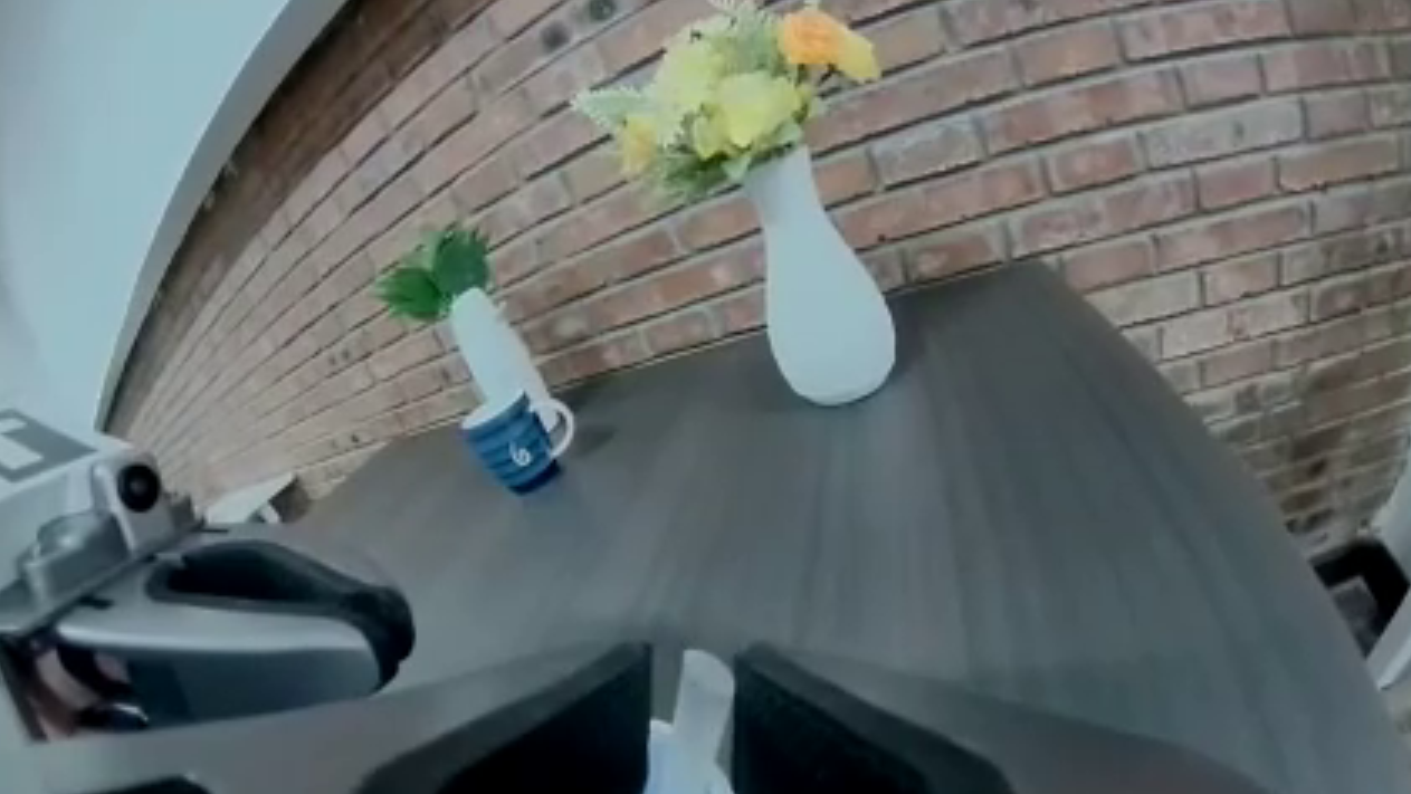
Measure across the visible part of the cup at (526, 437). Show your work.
Actual span ~ 9.3 cm
Edge pixels: (491, 402), (555, 466)
Span in pixels = sqrt((555 - 491)**2 + (466 - 402)**2) = 91 px
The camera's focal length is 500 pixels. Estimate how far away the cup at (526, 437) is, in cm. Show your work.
Distance = focal length * actual span / span in pixels = 500 * 9.3 / 91 = 51.1 cm
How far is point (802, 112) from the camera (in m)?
0.306
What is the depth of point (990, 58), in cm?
42.0
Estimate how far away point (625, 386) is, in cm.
68.0
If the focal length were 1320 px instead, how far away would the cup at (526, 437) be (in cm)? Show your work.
Distance = focal length * actual span / span in pixels = 1320 * 9.3 / 91 = 134.9 cm
